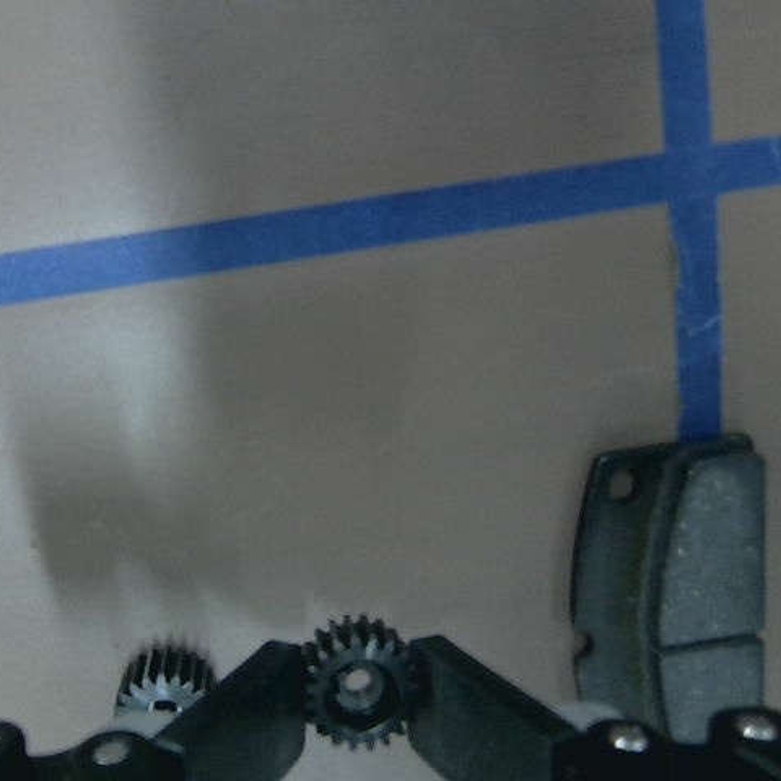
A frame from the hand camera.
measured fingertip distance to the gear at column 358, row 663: 2.8 cm
